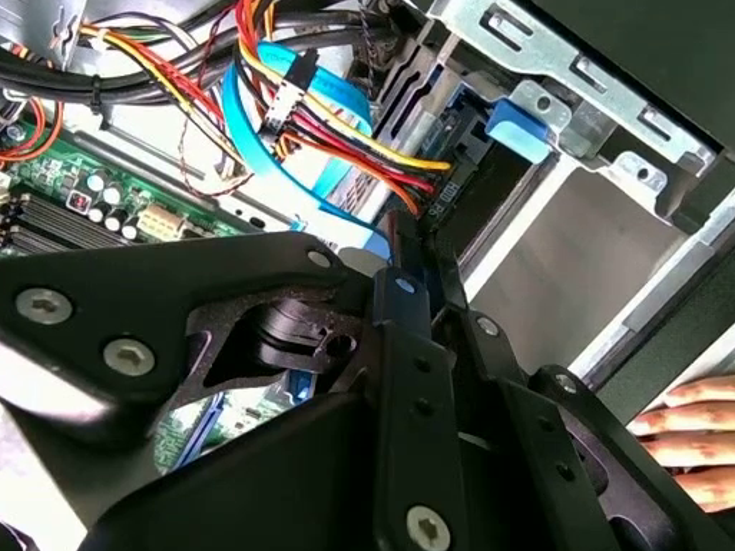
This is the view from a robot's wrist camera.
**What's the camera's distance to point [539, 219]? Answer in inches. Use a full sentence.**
From the lens, point [539, 219] is about 11.2 in away.

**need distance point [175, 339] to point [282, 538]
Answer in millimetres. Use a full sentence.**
Going straight from point [175, 339] to point [282, 538] covers 30 mm.

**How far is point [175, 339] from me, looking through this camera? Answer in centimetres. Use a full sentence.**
The z-distance from the camera to point [175, 339] is 7.7 cm.

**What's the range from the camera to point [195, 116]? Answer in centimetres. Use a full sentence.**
The distance between the lens and point [195, 116] is 22.4 cm.

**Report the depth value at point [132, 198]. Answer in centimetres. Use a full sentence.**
Measured from the camera, point [132, 198] is 30.0 cm away.

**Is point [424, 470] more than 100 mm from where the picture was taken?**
No

